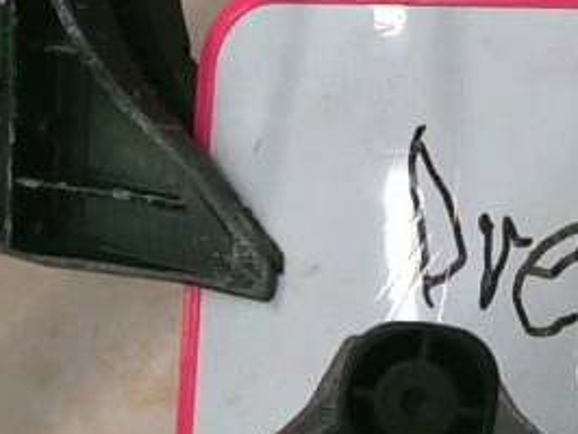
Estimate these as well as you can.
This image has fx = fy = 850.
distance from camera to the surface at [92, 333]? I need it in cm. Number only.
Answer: 46.4
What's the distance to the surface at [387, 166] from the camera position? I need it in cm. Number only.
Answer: 22.9
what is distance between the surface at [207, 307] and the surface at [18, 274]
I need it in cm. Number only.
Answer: 28.0
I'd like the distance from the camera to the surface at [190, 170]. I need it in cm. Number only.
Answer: 25.0
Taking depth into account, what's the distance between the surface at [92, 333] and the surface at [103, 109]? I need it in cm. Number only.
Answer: 23.1
